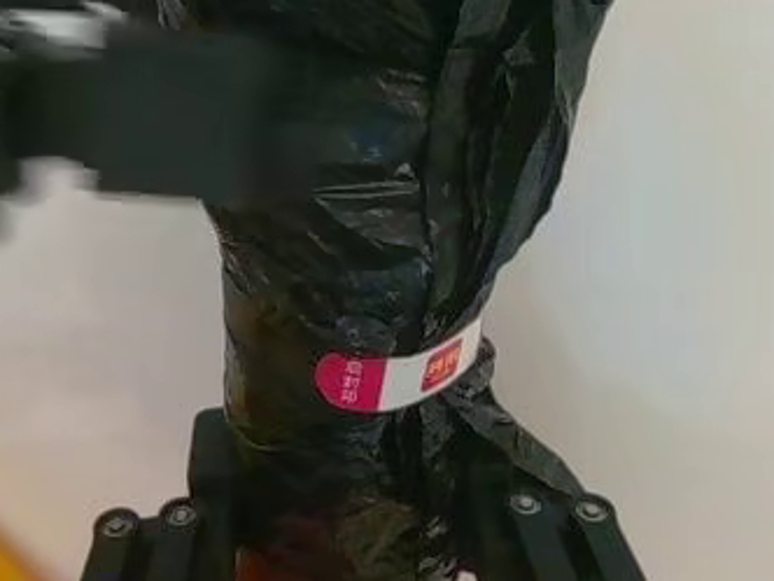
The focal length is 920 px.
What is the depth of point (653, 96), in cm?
18.1
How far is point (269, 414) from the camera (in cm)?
14.6
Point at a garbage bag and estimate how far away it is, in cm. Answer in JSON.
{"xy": [364, 145], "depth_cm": 11.7}
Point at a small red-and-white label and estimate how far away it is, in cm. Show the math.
Location: (397, 374)
Opposite edges: (319, 391), (474, 356)
Apparent size = sqrt((474 - 319)**2 + (391 - 356)**2) = 159 px
Real size ~ 2.6 cm
Distance from the camera = focal length * real size / apparent size = 920 * 2.6 / 159 = 15.0 cm
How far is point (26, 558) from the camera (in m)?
0.32
